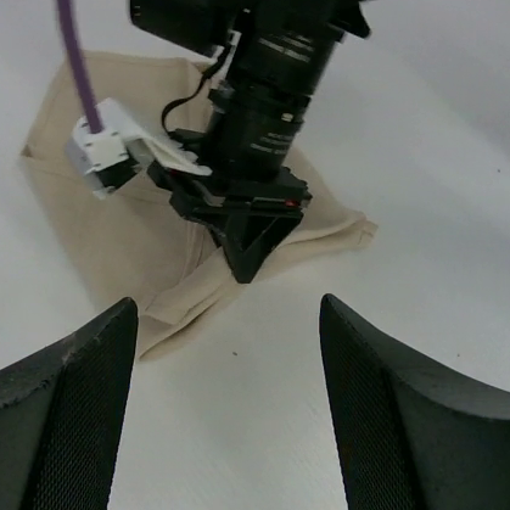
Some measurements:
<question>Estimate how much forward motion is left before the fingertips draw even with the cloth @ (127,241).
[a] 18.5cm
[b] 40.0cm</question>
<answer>[a] 18.5cm</answer>
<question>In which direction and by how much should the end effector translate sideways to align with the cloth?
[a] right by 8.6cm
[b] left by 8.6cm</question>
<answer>[b] left by 8.6cm</answer>
